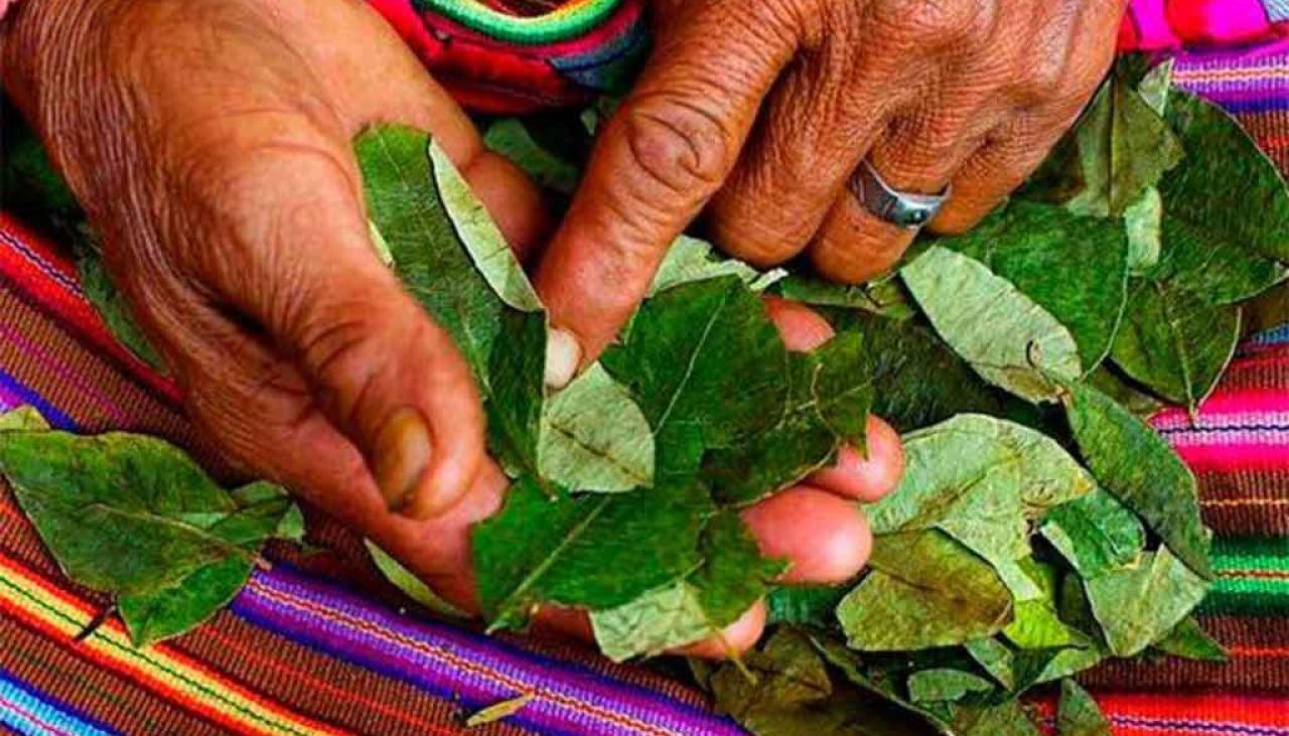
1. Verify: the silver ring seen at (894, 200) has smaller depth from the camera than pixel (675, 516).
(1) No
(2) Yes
(1)
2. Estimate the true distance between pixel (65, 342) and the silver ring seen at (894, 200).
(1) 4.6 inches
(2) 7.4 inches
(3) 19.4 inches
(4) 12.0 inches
(2)
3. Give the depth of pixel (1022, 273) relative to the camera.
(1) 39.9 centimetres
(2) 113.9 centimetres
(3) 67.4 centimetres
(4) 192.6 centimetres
(3)
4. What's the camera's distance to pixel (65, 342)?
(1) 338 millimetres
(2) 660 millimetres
(2)
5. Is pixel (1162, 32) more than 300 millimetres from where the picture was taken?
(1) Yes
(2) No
(1)
